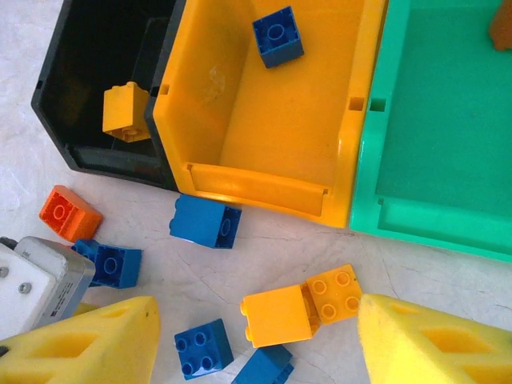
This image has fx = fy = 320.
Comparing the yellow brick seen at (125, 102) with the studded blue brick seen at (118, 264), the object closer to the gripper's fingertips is the studded blue brick.
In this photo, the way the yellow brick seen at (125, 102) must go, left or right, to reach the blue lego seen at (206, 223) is right.
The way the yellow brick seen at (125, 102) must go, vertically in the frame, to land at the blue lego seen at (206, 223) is down.
